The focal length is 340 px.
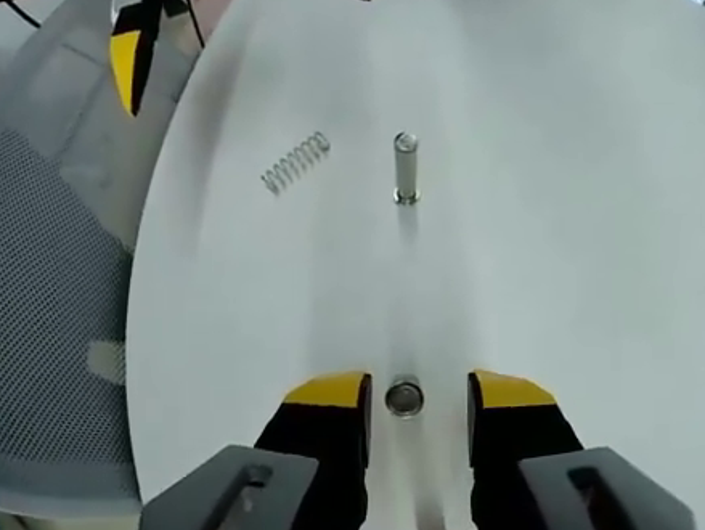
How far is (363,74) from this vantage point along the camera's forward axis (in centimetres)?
25.5

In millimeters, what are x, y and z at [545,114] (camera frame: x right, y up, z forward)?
(151, 118, 220)

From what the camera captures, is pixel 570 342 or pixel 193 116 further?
pixel 193 116

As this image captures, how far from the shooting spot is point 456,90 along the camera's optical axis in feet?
0.78

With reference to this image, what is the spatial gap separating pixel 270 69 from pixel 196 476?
0.32m

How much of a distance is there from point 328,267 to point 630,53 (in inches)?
16.04

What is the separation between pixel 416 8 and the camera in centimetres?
28.5

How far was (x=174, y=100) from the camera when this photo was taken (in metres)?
0.29

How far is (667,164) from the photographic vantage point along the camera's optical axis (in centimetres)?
19.0

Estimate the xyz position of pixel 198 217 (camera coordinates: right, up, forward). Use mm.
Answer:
(-115, 32, 231)

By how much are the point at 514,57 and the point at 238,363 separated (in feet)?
1.10

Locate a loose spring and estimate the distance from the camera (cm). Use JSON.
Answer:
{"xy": [294, 164], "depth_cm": 23.3}

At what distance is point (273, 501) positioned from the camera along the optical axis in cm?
5.2

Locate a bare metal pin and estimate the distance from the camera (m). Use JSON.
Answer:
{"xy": [407, 167], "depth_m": 0.175}

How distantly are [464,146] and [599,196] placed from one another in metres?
0.11

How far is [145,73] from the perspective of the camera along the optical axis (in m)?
0.14

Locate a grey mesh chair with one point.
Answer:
(32, 315)

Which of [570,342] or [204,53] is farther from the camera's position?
[204,53]

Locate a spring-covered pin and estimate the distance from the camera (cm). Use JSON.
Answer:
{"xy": [407, 400], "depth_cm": 17.3}

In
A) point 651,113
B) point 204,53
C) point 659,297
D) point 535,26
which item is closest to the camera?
point 659,297

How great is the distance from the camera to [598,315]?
0.556ft
